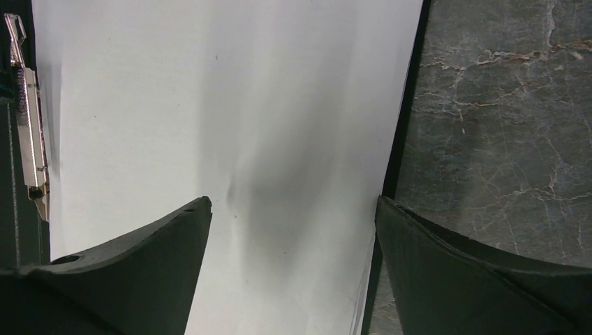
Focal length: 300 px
### Estimate how much forward motion is left before the fingertips draw level with the metal clip at (29,125).
A) 38 millimeters
B) 60 millimeters
C) 24 millimeters
B

### The metal clip at (29,125) on the left side of the tool?
A) No
B) Yes
B

